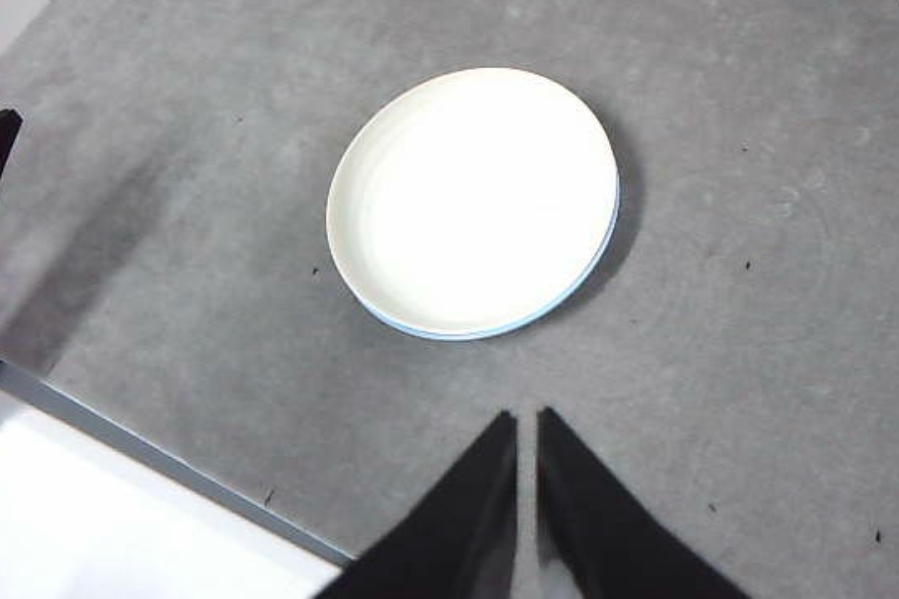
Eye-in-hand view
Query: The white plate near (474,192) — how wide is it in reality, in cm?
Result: around 20.1cm
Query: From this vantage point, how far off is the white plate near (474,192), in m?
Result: around 0.525m
